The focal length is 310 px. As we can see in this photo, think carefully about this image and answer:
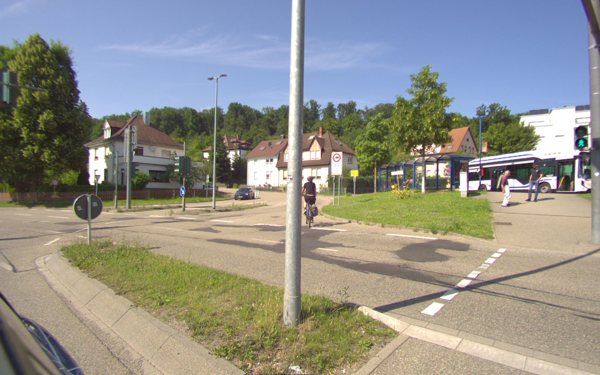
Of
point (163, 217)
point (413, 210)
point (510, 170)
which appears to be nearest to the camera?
point (413, 210)

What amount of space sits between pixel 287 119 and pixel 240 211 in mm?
18058

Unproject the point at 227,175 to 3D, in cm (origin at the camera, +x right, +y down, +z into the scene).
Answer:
(-1651, -266, 7578)

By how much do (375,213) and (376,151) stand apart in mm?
15429

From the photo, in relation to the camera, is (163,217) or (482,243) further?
(163,217)

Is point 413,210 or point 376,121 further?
point 376,121

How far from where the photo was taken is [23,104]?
29496 mm

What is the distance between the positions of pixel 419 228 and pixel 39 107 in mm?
36634

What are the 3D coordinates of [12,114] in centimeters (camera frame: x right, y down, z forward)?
(-2643, -654, 2920)

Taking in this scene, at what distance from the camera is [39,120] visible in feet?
97.1

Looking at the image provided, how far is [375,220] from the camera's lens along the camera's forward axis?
12107 millimetres

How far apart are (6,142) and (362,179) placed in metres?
43.7

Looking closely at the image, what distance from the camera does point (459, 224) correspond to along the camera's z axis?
9632 mm

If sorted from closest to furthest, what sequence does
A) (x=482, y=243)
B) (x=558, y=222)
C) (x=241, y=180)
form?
(x=482, y=243), (x=558, y=222), (x=241, y=180)

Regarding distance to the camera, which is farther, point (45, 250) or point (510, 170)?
point (510, 170)

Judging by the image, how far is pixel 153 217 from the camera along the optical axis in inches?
668

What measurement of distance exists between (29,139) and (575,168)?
4394cm

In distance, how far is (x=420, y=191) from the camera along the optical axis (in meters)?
22.2

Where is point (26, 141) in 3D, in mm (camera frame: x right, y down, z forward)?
(-25547, -4182, 29567)

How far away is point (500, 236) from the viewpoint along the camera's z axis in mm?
8472

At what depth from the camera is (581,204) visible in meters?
12.7

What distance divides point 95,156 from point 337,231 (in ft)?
152

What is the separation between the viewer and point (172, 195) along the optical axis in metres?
36.7
